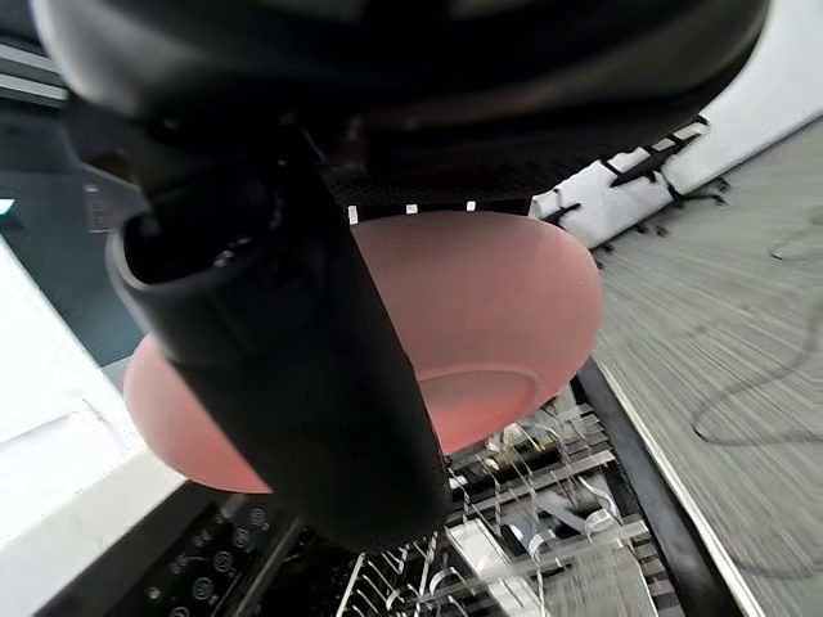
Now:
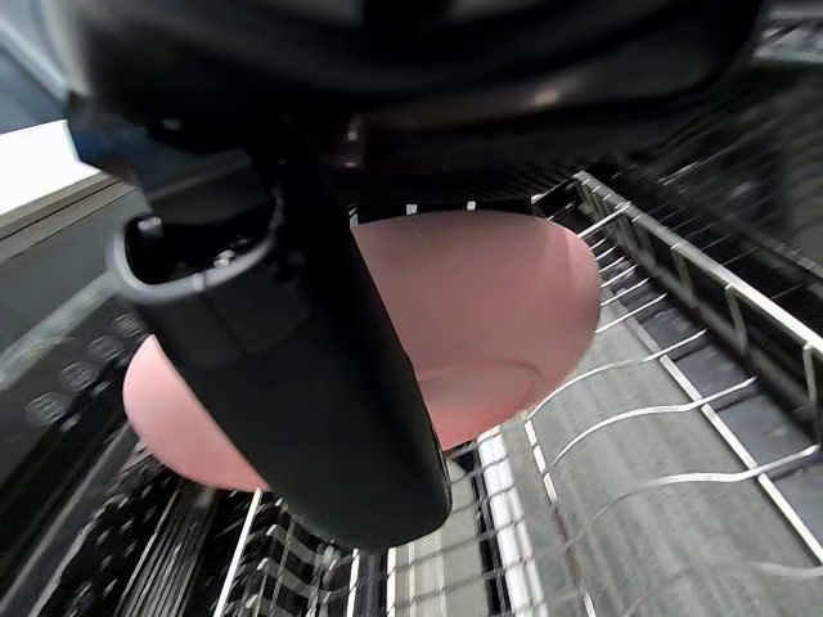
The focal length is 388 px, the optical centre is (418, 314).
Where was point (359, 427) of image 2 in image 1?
on the gripper
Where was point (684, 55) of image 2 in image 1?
on the gripper
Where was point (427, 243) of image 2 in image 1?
moved
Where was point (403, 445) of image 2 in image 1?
on the gripper
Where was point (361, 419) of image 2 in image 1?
on the gripper
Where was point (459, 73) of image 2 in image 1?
on the gripper
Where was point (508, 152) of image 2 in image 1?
on the gripper
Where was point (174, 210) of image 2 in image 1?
on the gripper
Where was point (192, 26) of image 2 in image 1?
on the gripper
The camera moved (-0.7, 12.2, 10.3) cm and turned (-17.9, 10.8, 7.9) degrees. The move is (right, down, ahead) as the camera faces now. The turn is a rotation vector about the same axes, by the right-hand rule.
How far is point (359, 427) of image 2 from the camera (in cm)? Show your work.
Match in image 1: it moves with the camera, so can't triangulate
Depth ≈ 6.3 cm
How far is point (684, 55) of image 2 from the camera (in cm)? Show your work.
Match in image 1: it moves with the camera, so can't triangulate
Depth ≈ 4.5 cm
